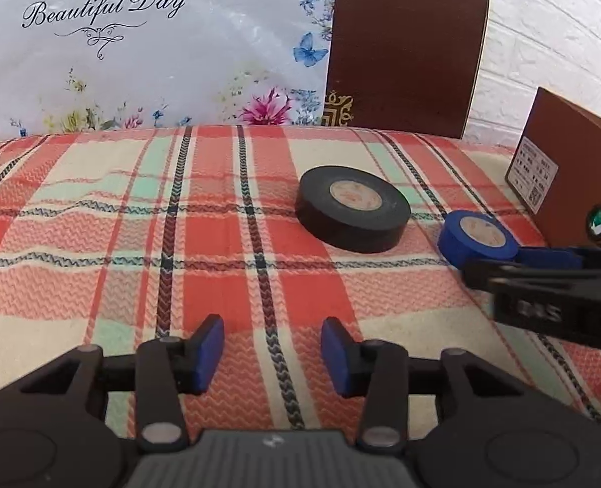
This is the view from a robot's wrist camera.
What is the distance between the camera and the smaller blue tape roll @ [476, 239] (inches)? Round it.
Somewhere near 9 inches.
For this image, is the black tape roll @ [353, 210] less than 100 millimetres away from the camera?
No
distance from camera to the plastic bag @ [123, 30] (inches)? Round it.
11 inches or so.
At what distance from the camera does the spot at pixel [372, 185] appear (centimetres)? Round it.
The spot at pixel [372, 185] sits about 26 centimetres away.
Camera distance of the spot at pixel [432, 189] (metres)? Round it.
Roughly 0.30 metres from the viewpoint.
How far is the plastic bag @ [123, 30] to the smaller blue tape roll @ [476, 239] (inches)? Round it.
14 inches or so.
